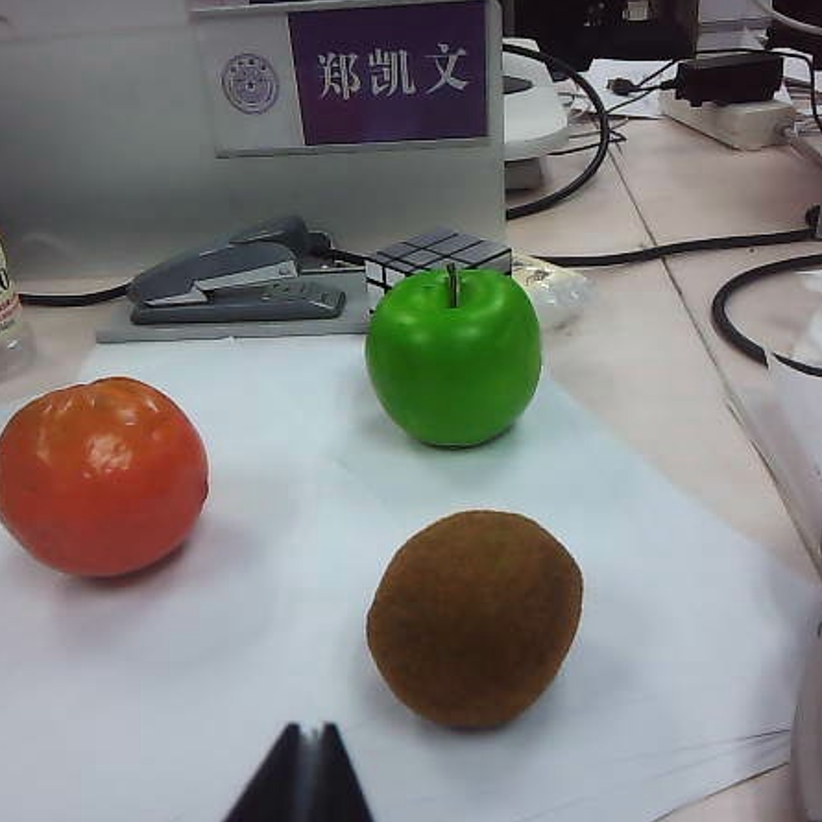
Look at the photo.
Is the kiwi located at the right of the gripper, in this picture? Return a boolean.
=> True
How far forward along the tool axis does the kiwi sit relative to the gripper's fingertips? Use a full sentence.
=> Along the gripper's pointing direction, the kiwi lies ahead of the fingertips by 10.8cm.
